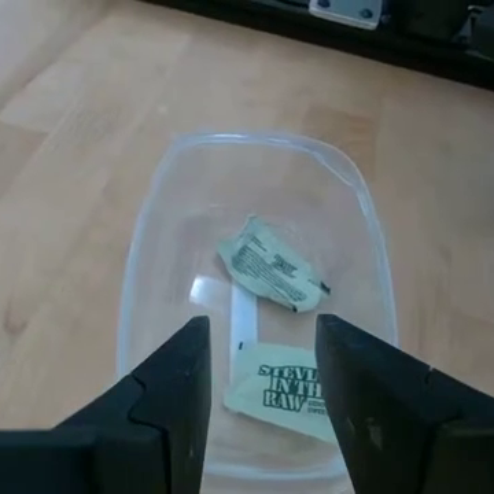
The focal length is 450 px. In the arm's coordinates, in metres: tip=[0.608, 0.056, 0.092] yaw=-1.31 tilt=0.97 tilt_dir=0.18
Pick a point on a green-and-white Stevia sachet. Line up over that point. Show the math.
Green-and-white Stevia sachet: at (275, 391)
Going straight down, the gripper lands at: (222, 417)
Gap right in the picture ≈ 0.020 m
Gap up in the picture ≈ 0.007 m
Picture right, in the arm's axes = (cos(yaw), sin(yaw)) = (cos(-1.31), sin(-1.31)) = (0.258, -0.966)
Picture up, in the arm's axes = (-sin(yaw), cos(yaw)) = (0.966, 0.258)
Move = gap right × picture right + gap up × picture up = 0.020 × (0.258, -0.966) + 0.007 × (0.966, 0.258) = (0.012, -0.018) m
Target = tip + move = (0.608, 0.056) + (0.012, -0.018) = (0.620, 0.038) m
Length of the move = √(0.012² + (-0.018)²) = 0.022 m
Lined up before the move (within 0.02 m)? 0.022 ≥ 0.02, so no
